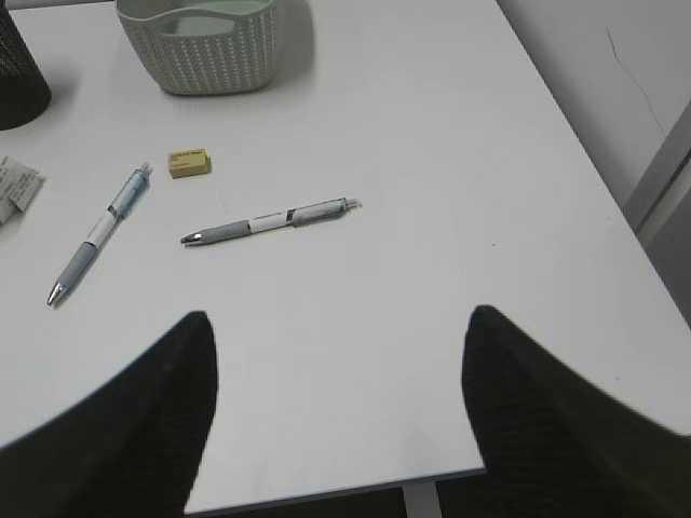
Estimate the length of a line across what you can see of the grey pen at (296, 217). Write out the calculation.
True size ≈ 14.7 cm
Edge pixels: (182, 243), (360, 203)
Size in pixels = √((360 − 182)² + (243 − 203)²) = 182 px
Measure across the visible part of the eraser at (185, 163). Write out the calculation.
True size ≈ 3.5 cm
Edge pixels: (168, 166), (209, 159)
Size in pixels = √((209 − 168)² + (166 − 159)²) = 42 px
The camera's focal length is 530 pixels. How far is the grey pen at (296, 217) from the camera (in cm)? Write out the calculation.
Depth = focal length × true size ÷ size in pixels = 530 × 14.7 ÷ 182 = 42.8 cm
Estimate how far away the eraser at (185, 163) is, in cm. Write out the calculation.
Depth = focal length × true size ÷ size in pixels = 530 × 3.5 ÷ 42 = 44.2 cm
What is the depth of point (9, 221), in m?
0.44
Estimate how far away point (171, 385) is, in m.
0.09
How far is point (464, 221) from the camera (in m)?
0.43
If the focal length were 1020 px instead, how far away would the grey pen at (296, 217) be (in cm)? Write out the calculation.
Depth = focal length × true size ÷ size in pixels = 1020 × 14.7 ÷ 182 = 82.4 cm
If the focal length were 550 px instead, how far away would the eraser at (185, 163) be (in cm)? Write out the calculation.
Depth = focal length × true size ÷ size in pixels = 550 × 3.5 ÷ 42 = 45.8 cm
